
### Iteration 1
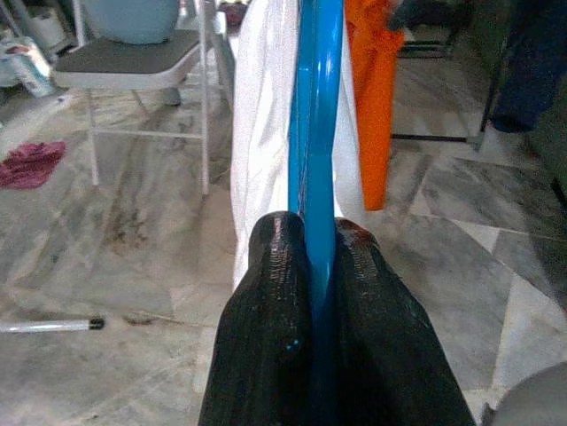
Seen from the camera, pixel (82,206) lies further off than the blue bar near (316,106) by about 104 centimeters.

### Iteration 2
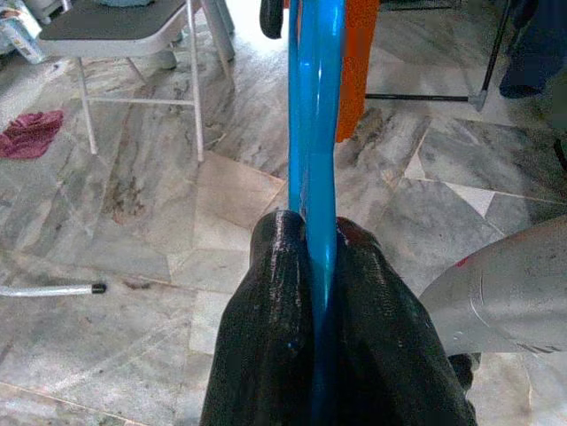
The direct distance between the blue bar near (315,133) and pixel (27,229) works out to 123 centimeters.
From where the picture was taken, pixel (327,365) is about 7 centimeters away.
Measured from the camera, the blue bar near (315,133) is 7 centimeters away.
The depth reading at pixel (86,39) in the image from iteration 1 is 110 centimeters.
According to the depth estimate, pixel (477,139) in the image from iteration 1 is 126 centimeters from the camera.
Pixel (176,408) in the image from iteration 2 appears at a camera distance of 74 centimeters.
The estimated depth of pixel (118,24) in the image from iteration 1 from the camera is 103 centimeters.
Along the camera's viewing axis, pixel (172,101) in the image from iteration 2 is 113 centimeters out.
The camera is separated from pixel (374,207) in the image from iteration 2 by 102 centimeters.
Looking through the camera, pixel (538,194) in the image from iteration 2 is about 96 centimeters away.
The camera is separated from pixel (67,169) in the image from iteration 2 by 117 centimeters.
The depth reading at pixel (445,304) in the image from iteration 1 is 86 centimeters.
